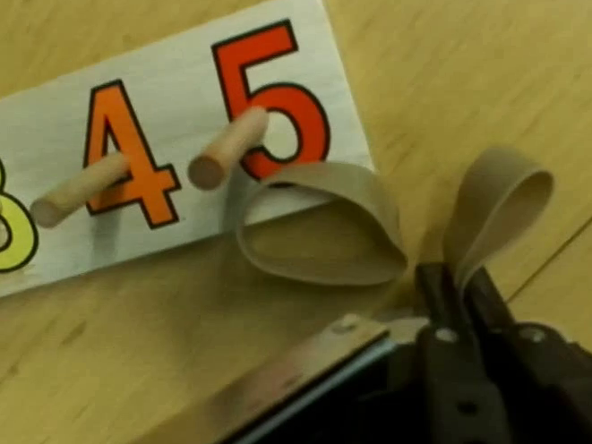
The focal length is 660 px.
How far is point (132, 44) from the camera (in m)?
0.180
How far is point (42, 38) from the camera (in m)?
0.182
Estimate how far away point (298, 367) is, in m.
0.114
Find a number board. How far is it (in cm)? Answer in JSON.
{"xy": [173, 130], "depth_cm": 17.5}
